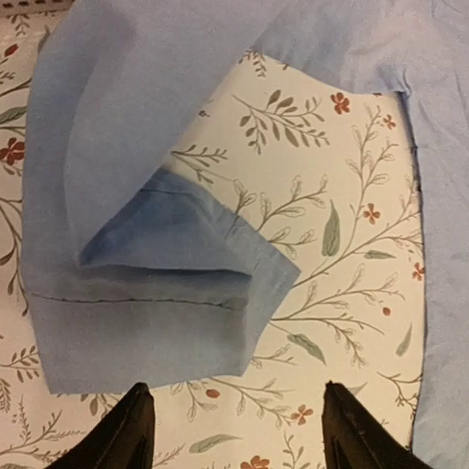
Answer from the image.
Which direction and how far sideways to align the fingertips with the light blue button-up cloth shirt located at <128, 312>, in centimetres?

5.6 centimetres left.

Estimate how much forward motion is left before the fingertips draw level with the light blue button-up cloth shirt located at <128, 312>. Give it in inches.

2.5 inches.

